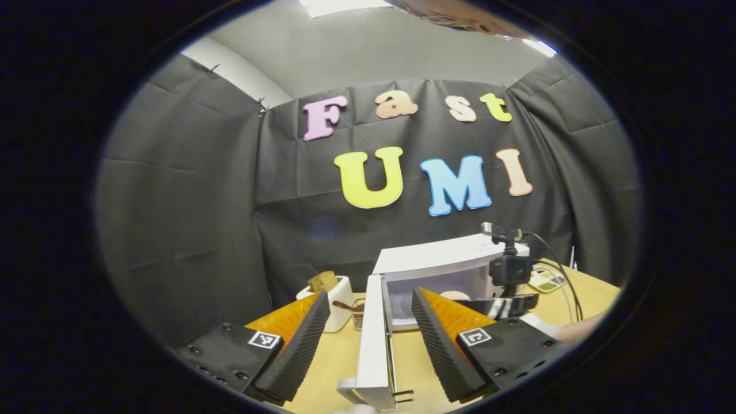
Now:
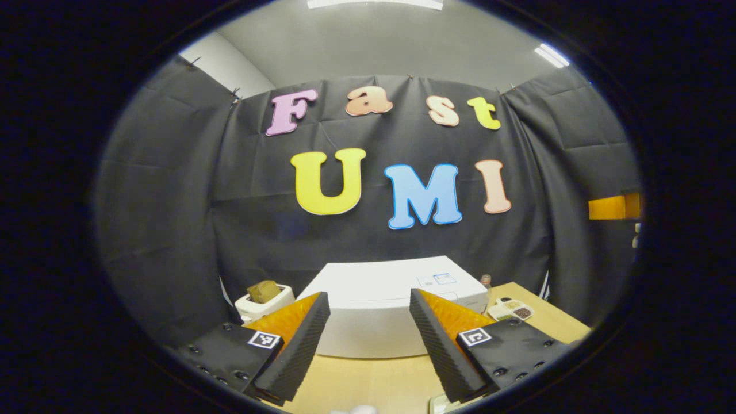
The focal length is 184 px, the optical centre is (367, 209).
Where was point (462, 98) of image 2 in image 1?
[474, 95]
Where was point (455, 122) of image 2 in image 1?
[473, 117]
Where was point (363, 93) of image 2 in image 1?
[389, 97]
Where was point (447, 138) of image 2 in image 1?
[469, 133]
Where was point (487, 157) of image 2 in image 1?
[505, 147]
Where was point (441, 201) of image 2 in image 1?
[472, 188]
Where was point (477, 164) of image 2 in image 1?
[498, 153]
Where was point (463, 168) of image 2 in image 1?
[486, 157]
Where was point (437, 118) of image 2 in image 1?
[457, 116]
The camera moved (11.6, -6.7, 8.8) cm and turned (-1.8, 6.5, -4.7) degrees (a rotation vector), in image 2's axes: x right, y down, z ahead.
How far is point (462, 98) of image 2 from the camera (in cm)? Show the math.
Same point in image 1: (474, 95)
Lens distortion: too large to triangulate
Depth ≈ 90.5 cm
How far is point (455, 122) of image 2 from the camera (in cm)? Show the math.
Same point in image 1: (473, 117)
Lens distortion: too large to triangulate
Depth ≈ 87.3 cm
